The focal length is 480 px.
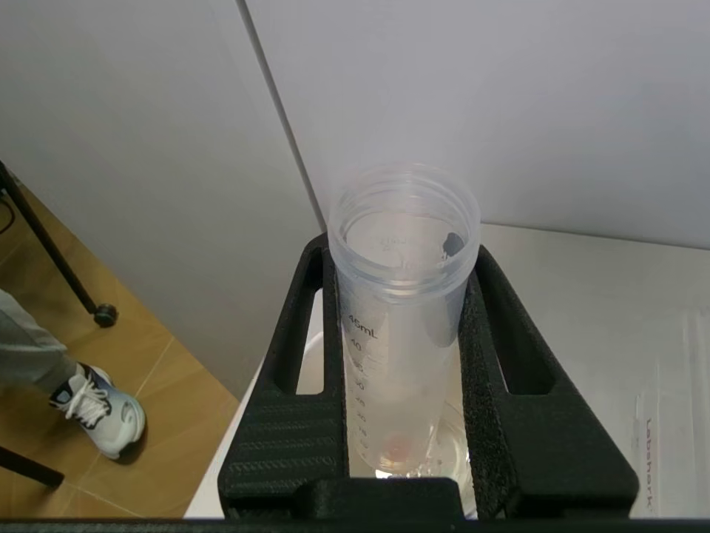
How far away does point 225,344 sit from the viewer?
0.831m

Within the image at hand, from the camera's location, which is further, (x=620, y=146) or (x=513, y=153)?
(x=513, y=153)

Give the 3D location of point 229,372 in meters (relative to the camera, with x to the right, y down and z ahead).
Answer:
(-0.258, 0.218, 0.982)

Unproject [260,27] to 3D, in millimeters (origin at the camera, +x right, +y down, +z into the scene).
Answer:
(-57, -143, 283)

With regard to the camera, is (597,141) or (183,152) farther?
(183,152)

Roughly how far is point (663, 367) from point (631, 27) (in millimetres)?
167

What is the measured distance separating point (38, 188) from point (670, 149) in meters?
0.651

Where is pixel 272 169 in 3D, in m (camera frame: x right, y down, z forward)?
(-0.068, -0.080, 0.390)

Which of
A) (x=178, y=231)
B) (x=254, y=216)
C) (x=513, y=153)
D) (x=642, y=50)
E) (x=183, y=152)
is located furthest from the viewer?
(x=178, y=231)

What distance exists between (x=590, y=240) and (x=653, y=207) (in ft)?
0.138

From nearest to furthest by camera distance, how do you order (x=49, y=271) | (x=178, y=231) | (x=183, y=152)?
1. (x=183, y=152)
2. (x=178, y=231)
3. (x=49, y=271)

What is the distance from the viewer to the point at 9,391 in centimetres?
139.5

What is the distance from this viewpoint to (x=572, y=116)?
0.841 feet

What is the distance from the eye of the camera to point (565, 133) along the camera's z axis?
266 millimetres

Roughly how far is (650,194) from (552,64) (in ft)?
0.334

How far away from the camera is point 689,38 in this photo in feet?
0.678

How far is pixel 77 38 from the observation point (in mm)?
348

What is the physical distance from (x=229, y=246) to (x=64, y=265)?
1.119 metres

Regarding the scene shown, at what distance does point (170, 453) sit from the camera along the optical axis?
1156 mm

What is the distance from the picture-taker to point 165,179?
0.464 meters

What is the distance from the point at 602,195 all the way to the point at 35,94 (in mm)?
473

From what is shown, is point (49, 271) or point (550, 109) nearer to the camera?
point (550, 109)

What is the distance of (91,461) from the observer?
1189mm
